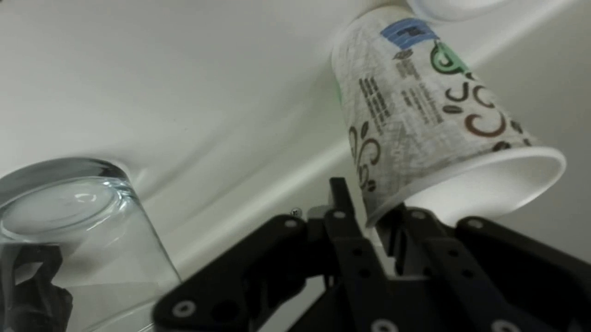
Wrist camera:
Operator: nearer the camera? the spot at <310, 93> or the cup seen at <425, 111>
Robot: the cup seen at <425, 111>
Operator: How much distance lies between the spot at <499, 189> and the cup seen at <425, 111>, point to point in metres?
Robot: 0.07 meters
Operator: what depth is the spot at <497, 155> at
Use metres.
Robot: 0.12 meters
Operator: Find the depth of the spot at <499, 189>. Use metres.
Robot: 0.17 meters
